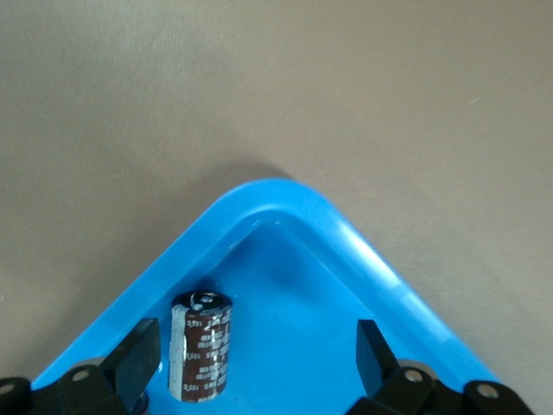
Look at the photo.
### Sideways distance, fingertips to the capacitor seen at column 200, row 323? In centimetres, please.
2.4 cm to the left, more or less.

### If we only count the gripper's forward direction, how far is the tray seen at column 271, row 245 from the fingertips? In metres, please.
Approx. 0.016 m.

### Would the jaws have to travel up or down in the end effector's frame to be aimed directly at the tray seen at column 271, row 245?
It's up.

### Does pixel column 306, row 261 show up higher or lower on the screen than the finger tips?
In the 2D image, pixel column 306, row 261 appears higher than the finger tips.

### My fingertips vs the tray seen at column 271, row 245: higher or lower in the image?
In the image, the fingertips appear lower than the tray seen at column 271, row 245.

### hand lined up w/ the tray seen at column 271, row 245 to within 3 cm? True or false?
False.

